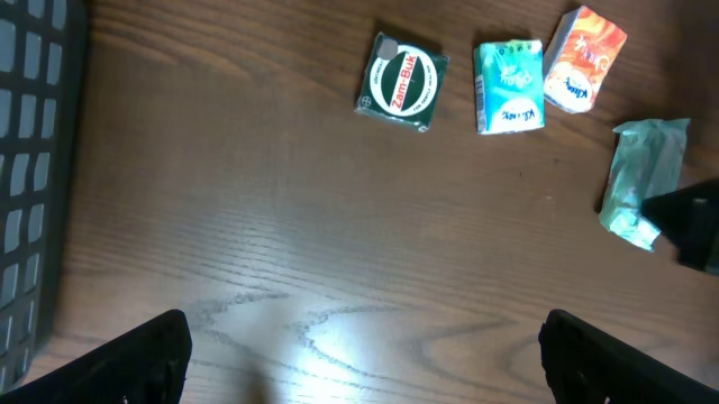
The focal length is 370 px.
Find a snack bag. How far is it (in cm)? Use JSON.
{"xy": [588, 40], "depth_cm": 30.3}
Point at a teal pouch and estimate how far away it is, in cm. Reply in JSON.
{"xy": [645, 173], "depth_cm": 33.9}
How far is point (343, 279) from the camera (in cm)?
33.6
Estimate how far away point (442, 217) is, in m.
0.340
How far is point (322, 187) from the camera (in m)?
0.323
